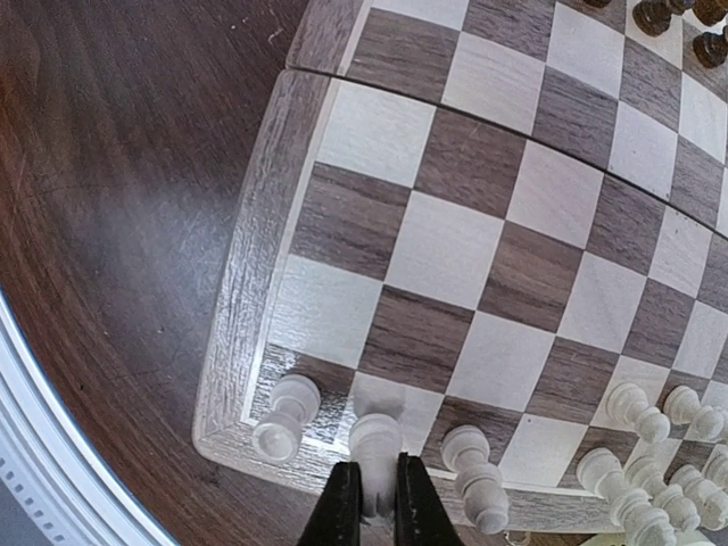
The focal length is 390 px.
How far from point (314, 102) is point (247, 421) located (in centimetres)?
10.9

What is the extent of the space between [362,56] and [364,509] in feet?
0.417

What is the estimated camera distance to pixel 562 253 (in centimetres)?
11.5

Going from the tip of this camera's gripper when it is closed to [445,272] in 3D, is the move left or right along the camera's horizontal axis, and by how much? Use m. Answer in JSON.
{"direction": "right", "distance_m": 0.022}

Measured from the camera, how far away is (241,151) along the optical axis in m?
0.139

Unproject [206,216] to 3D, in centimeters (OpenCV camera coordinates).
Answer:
(-6.4, -2.1, 14.2)

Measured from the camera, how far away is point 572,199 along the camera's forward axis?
11.3 cm

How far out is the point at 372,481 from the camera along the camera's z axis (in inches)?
3.24

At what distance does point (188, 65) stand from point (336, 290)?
11.5 centimetres

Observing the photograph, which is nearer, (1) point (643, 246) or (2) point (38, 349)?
(1) point (643, 246)

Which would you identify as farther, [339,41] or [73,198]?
[73,198]

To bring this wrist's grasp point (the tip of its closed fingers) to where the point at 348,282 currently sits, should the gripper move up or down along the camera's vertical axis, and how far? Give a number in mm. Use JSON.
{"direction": "up", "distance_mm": 51}

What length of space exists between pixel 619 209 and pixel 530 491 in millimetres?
112

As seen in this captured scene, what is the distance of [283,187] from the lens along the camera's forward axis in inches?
4.53

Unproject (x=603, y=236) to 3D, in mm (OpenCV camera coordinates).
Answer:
(79, -11, 114)

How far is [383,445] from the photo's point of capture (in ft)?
0.322

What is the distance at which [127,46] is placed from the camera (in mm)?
134

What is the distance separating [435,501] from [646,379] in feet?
0.351

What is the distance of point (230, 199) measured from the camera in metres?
0.141

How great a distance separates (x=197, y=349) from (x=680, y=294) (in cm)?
19.6

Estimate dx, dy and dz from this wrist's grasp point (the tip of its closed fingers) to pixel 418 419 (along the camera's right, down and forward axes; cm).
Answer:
(1.5, -0.4, 3.1)

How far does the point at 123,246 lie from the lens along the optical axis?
0.472 ft

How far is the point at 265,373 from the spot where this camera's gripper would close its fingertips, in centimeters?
5.1

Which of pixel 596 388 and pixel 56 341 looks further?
pixel 56 341

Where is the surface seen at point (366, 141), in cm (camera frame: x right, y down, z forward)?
(-0.1, -3.9, 11.3)
